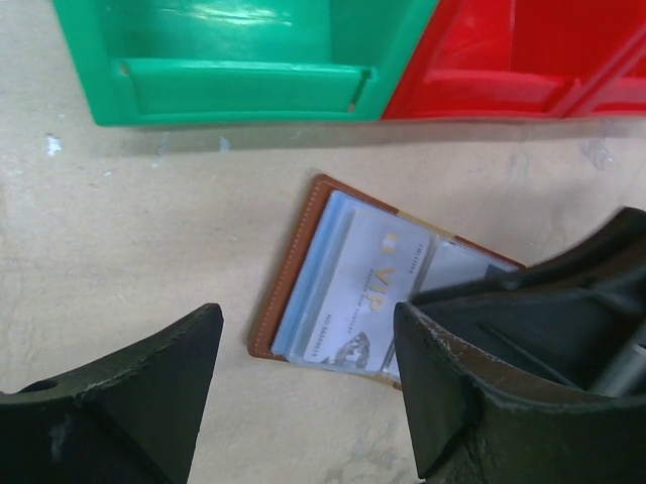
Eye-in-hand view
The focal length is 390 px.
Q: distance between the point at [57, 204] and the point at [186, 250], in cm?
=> 5.8 cm.
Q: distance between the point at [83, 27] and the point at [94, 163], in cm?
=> 7.2 cm.
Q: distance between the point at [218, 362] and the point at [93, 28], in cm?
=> 16.0 cm.
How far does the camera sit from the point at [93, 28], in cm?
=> 11.4 cm.
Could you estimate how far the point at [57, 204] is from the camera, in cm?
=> 16.9 cm.
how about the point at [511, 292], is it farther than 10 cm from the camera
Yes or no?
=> Yes.
